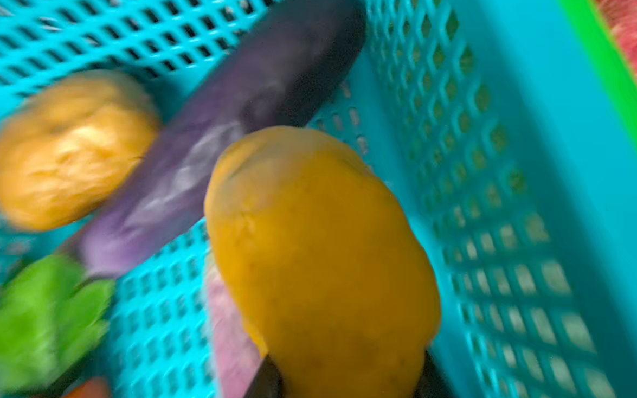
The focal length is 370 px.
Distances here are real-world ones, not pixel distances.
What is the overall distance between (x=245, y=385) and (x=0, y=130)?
0.508ft

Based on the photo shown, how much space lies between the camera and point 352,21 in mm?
159

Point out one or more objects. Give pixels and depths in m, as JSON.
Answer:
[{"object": "yellow-orange vegetable", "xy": [321, 269], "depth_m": 0.082}, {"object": "aubergine", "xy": [237, 111], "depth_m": 0.154}, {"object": "blue basket", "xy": [546, 129], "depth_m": 0.068}]

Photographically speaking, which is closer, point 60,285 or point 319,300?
point 319,300

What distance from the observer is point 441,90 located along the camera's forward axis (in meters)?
0.112

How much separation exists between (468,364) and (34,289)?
180 millimetres

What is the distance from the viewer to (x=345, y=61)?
0.545ft

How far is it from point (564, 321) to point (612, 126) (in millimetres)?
43

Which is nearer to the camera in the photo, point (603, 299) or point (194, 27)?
point (603, 299)

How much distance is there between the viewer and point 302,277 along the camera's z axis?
0.270ft

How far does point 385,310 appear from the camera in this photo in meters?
0.084

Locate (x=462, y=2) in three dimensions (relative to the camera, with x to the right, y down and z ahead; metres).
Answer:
(0.036, -0.046, 0.084)

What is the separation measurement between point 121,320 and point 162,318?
2.2 centimetres

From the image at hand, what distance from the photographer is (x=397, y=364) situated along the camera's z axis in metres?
0.084

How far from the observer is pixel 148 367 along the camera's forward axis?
189 mm

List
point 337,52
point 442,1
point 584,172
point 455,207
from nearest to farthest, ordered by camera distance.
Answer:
point 584,172 < point 442,1 < point 455,207 < point 337,52

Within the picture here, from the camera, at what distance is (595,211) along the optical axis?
0.209 feet

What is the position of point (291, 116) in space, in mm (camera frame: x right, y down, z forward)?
(-12, -35, 162)
